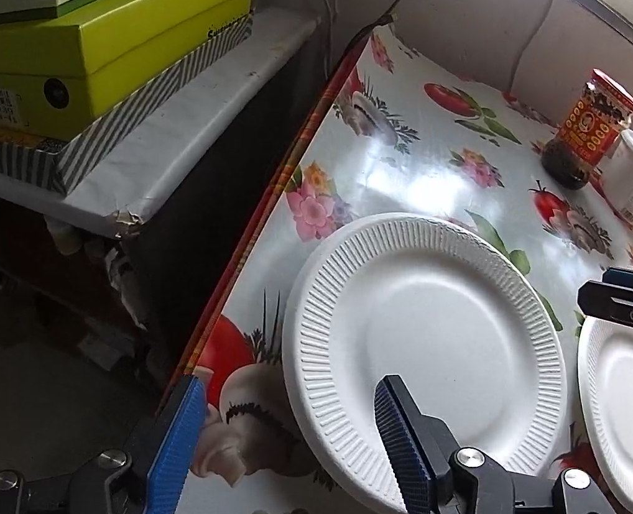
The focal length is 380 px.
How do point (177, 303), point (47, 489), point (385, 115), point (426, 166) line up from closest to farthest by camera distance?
point (47, 489) → point (426, 166) → point (385, 115) → point (177, 303)

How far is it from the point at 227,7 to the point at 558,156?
1.263 feet

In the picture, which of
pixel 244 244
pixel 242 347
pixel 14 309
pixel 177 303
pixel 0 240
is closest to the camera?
pixel 242 347

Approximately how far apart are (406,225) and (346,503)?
0.517ft

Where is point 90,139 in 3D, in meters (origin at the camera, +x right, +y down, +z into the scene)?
(-0.147, -0.081, 0.212)

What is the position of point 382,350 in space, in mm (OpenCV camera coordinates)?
(35, 48, 194)

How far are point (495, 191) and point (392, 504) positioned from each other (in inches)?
10.63

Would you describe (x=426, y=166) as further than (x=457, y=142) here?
No

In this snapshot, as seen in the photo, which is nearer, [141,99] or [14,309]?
[141,99]

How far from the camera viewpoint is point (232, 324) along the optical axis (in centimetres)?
17.2

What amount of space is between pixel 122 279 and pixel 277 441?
1.303 ft

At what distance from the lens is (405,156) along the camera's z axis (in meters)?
0.306

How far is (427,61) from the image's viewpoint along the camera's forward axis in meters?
0.470

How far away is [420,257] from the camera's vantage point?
0.743 feet

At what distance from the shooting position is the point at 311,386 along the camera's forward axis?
157 mm

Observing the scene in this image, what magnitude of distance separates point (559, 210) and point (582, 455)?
9.47 inches

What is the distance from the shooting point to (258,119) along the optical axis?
408 millimetres

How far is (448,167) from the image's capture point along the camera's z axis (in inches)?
12.33

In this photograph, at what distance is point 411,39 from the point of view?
499mm

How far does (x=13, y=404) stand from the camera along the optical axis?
0.611m

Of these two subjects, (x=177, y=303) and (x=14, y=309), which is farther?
(x=14, y=309)

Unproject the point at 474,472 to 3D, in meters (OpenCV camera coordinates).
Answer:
(0.035, 0.044, 0.066)

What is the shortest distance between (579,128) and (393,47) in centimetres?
24.1
